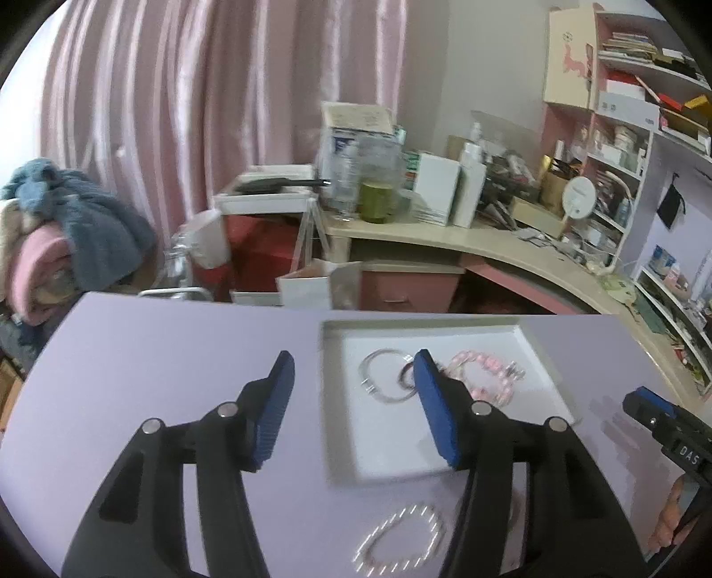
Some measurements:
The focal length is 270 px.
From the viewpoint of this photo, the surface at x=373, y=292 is 739 millimetres away.
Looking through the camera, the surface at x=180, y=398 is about 229 millimetres away.
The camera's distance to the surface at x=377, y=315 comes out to 373 millimetres.
